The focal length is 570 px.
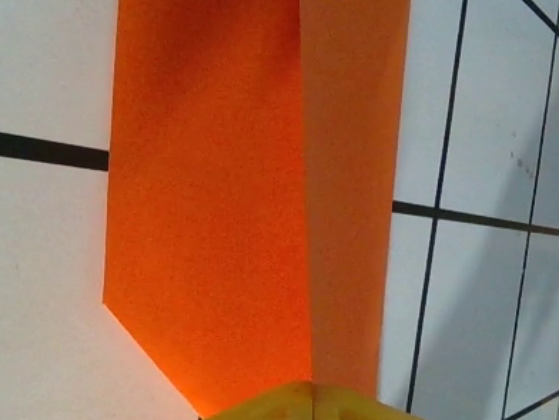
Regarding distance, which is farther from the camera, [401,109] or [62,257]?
[401,109]

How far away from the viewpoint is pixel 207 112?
4.85 inches

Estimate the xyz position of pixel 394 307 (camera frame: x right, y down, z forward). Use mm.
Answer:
(39, 33, 192)

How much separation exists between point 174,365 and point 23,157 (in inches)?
2.20

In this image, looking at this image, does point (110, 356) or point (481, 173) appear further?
point (481, 173)

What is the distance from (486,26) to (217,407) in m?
0.176

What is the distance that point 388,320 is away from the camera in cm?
19.0

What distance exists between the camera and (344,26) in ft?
0.491

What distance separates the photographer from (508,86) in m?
0.241

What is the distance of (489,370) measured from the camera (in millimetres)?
262

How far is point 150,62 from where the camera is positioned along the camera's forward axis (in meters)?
0.112

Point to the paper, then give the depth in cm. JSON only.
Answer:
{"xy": [218, 149], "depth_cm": 12.7}

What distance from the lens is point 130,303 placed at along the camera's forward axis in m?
0.116

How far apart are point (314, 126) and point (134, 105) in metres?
0.050

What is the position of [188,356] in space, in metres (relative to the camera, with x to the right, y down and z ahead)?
(-0.020, 0.033, 0.128)

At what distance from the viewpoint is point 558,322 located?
33.1cm

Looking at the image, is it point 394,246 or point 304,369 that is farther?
point 394,246

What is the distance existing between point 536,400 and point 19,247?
0.312 meters
